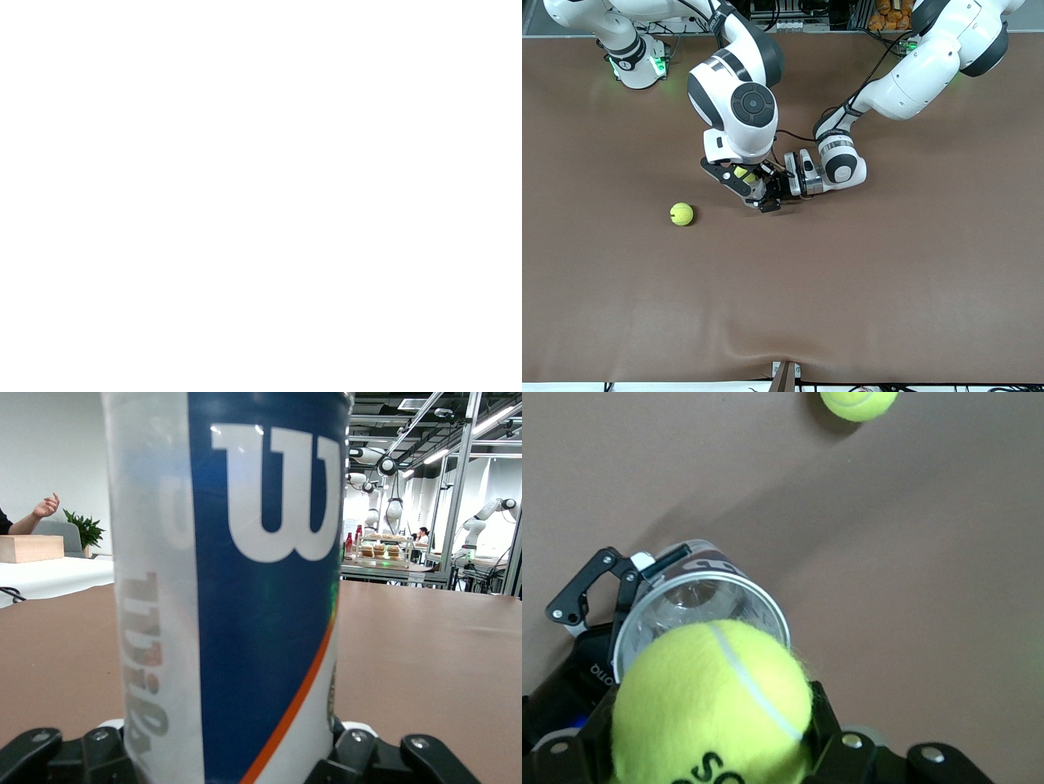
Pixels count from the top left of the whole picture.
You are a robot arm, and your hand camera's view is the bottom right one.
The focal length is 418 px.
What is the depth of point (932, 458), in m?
0.419
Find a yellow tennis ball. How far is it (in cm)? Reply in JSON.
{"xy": [711, 717], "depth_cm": 11.3}
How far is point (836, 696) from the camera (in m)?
0.436
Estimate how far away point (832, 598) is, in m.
0.419
